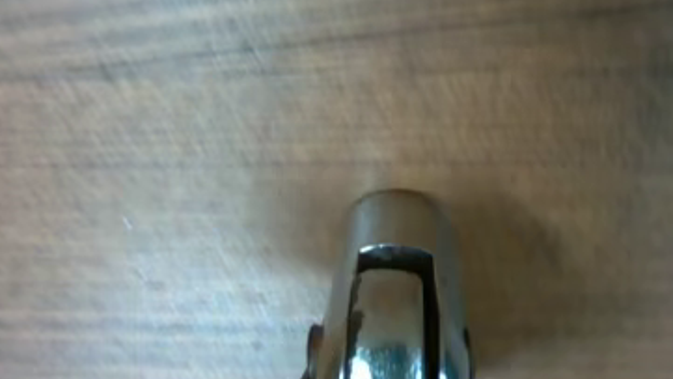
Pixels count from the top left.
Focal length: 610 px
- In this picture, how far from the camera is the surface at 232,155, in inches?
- 3 in.
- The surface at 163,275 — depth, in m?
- 0.10 m.
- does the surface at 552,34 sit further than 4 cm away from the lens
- Yes.
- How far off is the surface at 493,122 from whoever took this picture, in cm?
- 8 cm.
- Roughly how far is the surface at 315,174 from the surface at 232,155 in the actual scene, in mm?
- 12 mm.
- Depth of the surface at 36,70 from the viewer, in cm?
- 9 cm.
